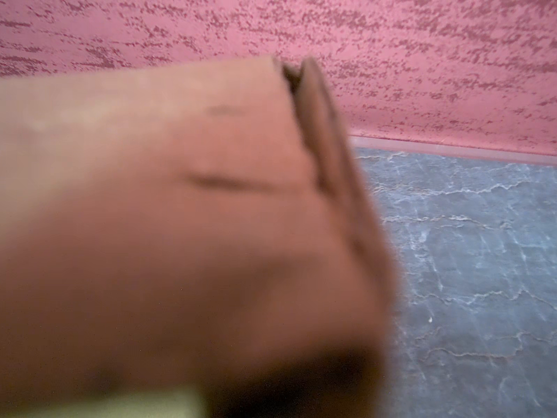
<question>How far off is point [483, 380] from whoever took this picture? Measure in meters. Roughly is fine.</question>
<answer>0.15 meters</answer>
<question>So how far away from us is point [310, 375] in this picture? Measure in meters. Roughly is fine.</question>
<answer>0.12 meters</answer>
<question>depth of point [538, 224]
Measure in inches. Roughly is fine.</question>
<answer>8 inches</answer>
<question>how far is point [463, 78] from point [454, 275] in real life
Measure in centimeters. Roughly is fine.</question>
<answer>15 centimeters</answer>
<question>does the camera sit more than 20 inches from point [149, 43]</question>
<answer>no</answer>
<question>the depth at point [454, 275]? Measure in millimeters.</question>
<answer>179 millimeters</answer>
